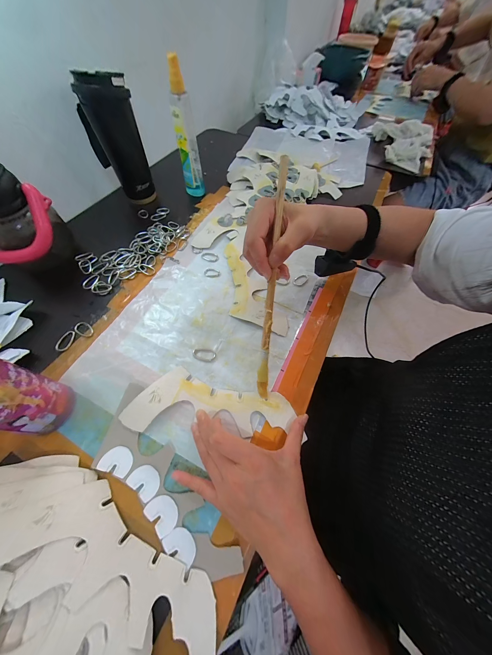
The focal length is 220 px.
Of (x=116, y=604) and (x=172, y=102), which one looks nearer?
(x=116, y=604)

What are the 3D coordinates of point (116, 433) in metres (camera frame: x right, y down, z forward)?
(-0.162, 0.133, 0.273)

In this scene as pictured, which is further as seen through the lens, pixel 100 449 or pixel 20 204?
pixel 20 204

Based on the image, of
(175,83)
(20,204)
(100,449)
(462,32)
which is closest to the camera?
(100,449)

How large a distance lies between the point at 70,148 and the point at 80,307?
13.44 inches

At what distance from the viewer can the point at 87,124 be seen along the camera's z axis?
40.6 cm

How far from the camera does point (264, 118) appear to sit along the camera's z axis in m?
0.781

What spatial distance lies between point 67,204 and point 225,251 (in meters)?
0.364

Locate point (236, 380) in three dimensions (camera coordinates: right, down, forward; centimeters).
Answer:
(-1.4, 7.5, 31.0)

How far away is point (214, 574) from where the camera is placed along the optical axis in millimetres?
213

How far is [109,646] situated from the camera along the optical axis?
0.588ft

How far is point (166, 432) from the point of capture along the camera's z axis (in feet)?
0.908

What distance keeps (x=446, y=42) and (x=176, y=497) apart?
206.5 centimetres

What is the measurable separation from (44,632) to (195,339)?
29.0 centimetres

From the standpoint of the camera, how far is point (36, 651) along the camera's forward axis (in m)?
0.169

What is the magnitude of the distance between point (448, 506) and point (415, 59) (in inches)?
78.43

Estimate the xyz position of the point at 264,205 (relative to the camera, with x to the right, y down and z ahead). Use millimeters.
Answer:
(20, -130, 233)

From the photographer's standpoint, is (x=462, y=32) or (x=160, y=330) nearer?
(x=160, y=330)

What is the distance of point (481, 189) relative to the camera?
1017 millimetres

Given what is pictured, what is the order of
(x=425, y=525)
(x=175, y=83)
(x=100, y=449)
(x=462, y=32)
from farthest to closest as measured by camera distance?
(x=462, y=32), (x=175, y=83), (x=100, y=449), (x=425, y=525)

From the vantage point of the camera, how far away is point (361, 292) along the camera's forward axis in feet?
4.546

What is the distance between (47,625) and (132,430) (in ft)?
0.492

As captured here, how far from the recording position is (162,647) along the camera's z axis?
0.630 feet
